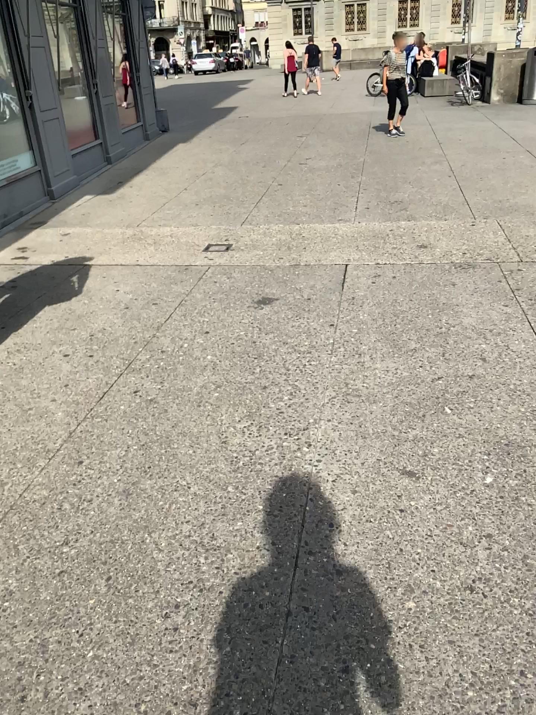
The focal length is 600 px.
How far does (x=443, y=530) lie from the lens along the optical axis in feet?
6.64

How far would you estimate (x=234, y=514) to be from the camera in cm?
215

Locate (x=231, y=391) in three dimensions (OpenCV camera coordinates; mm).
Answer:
(-173, 204, 2941)

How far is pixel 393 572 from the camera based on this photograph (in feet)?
6.15

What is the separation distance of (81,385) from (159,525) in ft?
3.94

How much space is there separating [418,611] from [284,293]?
8.68 ft

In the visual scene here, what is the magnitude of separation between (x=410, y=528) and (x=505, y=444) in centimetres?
65

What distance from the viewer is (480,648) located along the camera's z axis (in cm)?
163

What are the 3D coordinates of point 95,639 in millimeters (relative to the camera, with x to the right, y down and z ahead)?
(-494, 832, 1712)

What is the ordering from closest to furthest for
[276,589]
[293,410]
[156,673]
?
1. [156,673]
2. [276,589]
3. [293,410]

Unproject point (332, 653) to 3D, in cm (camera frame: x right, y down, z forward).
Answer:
(18, 83, 163)

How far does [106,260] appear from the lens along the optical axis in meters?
4.98

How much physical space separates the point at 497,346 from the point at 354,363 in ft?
2.57

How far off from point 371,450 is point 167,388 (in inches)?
43.2

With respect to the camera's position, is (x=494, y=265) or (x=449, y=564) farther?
(x=494, y=265)

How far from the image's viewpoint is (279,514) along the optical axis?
214 cm

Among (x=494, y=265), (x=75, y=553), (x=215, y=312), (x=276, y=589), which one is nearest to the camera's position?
(x=276, y=589)

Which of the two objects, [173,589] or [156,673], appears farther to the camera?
[173,589]

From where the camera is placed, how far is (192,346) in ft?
11.2

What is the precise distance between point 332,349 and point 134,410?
114cm

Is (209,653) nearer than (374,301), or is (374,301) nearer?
(209,653)

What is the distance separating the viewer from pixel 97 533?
2092mm

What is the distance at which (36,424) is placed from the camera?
109 inches
